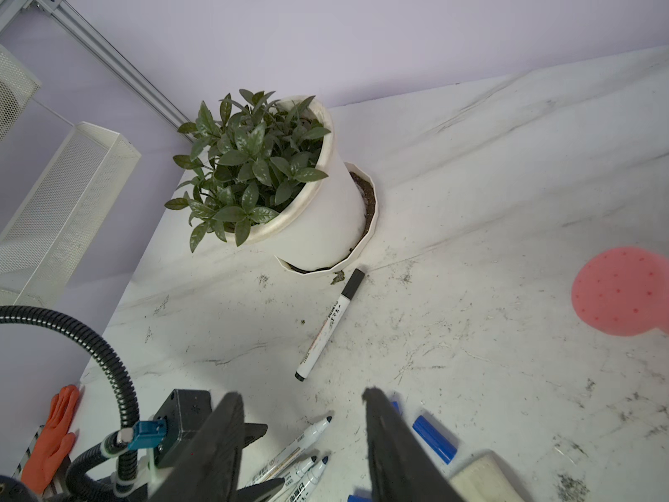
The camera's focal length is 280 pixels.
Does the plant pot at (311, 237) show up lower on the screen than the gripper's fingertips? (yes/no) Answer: No.
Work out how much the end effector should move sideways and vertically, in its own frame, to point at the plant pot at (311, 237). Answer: In the gripper frame, pointing the fingers straight at the plant pot at (311, 237) calls for a shift of 0.6 inches to the right and 1.6 inches down.
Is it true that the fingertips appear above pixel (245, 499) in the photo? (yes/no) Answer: Yes.
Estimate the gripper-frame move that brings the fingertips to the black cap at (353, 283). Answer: You'd move 2.6 inches to the right, 4.0 inches down and 8.4 inches forward.
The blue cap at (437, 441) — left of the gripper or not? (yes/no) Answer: no
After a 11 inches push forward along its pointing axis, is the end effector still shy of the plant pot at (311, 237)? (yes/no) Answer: no
